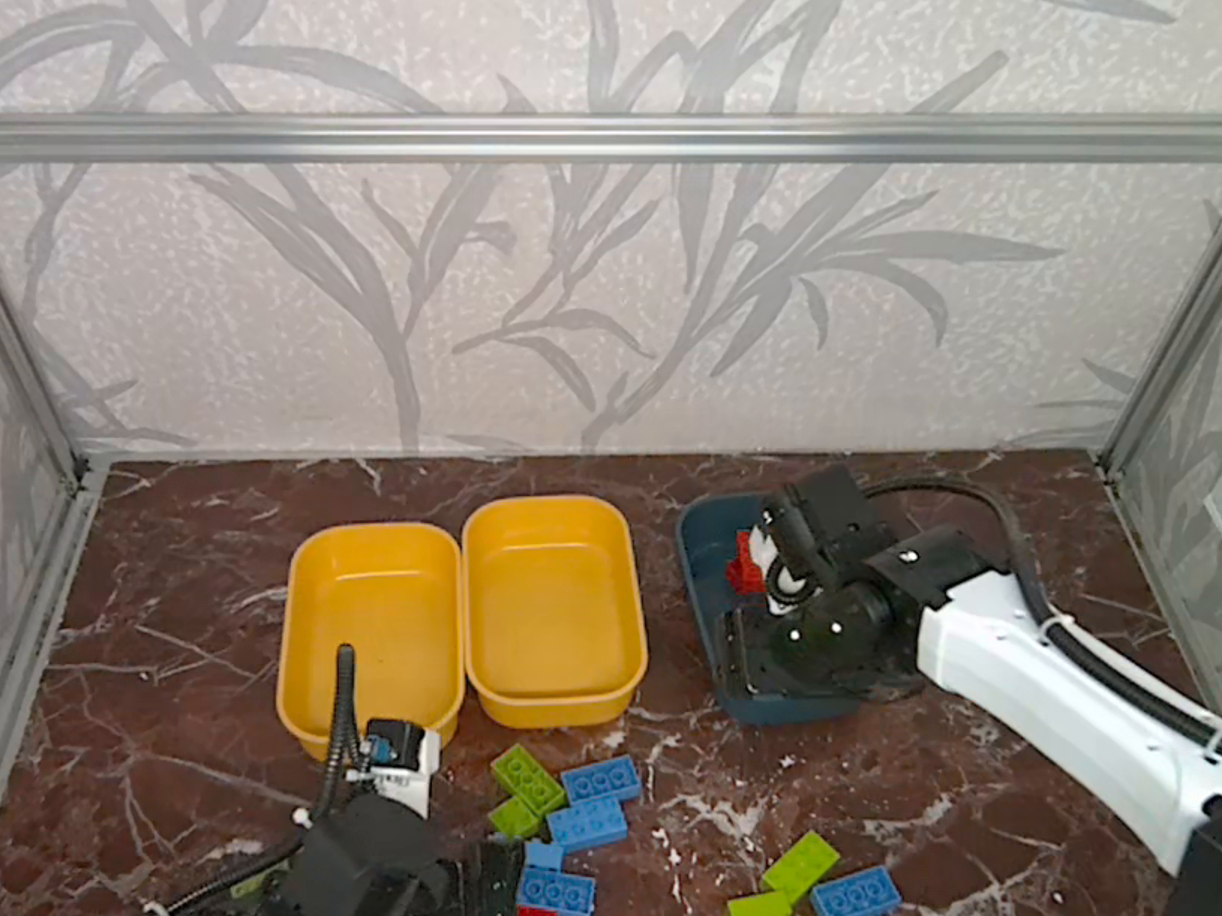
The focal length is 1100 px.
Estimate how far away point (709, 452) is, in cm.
125.2
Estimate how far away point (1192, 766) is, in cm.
49.5
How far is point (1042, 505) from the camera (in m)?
1.195
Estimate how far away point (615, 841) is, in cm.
94.0
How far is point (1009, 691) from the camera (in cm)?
57.5
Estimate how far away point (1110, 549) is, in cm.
116.0
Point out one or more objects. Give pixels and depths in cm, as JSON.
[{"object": "blue lego", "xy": [853, 897], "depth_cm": 89.4}, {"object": "blue lego", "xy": [584, 822], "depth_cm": 93.9}, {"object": "blue lego", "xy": [605, 780], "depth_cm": 95.6}]
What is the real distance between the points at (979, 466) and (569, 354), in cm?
47.6
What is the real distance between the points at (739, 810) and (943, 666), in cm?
39.4
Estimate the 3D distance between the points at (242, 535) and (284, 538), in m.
0.047
